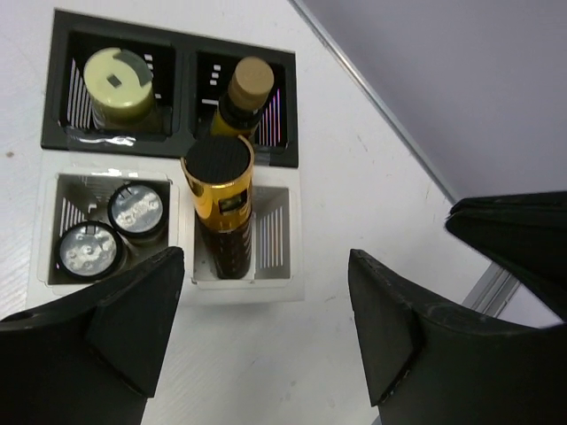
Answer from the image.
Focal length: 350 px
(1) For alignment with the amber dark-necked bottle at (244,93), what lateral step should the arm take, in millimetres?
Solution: 18 millimetres left.
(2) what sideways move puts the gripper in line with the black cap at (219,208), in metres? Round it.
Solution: 0.03 metres left.
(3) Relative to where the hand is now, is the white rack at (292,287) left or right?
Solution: Right.
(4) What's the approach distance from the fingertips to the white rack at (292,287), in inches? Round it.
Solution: 2 inches.
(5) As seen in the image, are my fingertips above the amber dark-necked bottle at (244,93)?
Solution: No.
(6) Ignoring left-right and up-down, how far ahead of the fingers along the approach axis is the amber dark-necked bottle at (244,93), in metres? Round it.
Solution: 0.14 metres.
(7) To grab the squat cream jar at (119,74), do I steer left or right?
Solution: Left.
